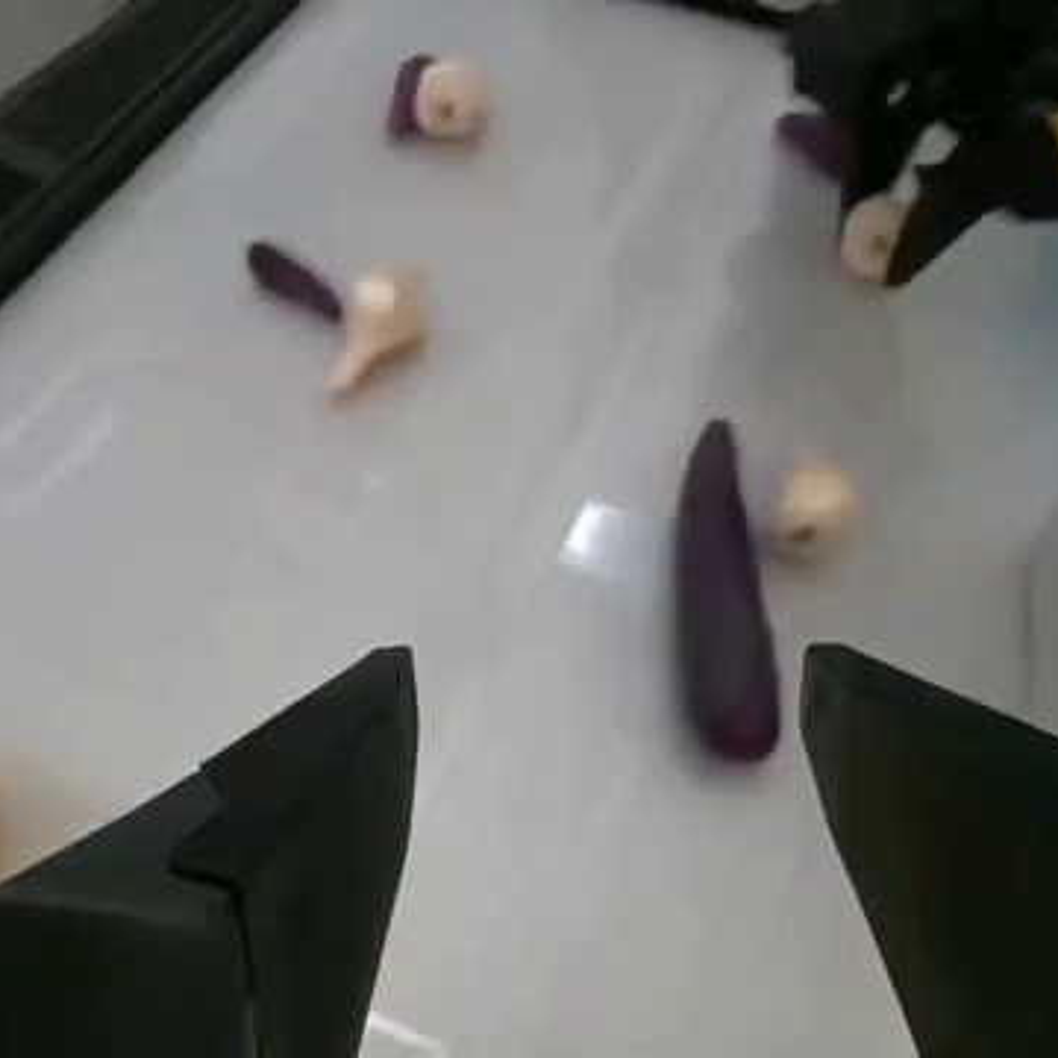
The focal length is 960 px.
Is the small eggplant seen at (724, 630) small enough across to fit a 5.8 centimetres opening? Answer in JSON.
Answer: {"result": true}
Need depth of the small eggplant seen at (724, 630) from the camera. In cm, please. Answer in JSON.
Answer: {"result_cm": 35}
